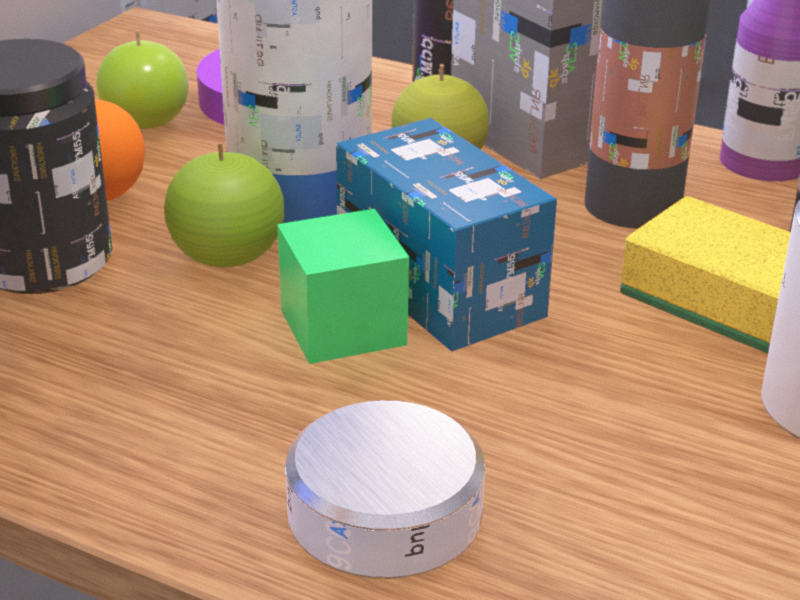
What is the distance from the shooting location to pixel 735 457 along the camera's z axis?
2.100 feet

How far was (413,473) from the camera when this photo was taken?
1.880 ft

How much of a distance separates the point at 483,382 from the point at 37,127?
261mm

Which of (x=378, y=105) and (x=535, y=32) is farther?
(x=378, y=105)

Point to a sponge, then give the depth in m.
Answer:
(709,269), 0.715 m

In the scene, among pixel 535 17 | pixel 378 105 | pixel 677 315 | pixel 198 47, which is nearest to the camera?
pixel 677 315

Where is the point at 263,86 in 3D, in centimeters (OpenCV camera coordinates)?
(-7.6, -11.9, 76.6)

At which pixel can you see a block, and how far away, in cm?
[343,285], 68.3 cm

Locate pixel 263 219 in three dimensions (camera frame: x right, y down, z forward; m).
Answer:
(-0.075, -0.044, 0.753)

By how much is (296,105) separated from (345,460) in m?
0.26

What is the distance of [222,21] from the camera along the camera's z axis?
768 millimetres

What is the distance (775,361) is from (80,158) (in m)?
0.37

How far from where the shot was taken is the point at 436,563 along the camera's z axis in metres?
0.57

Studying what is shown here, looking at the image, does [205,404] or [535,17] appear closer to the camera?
[205,404]

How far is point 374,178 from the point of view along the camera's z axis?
2.388ft

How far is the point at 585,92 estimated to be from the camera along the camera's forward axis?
86.5 cm

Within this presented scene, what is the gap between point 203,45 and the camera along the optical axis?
1.06 m

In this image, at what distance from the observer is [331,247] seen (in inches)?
27.37

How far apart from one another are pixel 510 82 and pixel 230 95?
189 millimetres
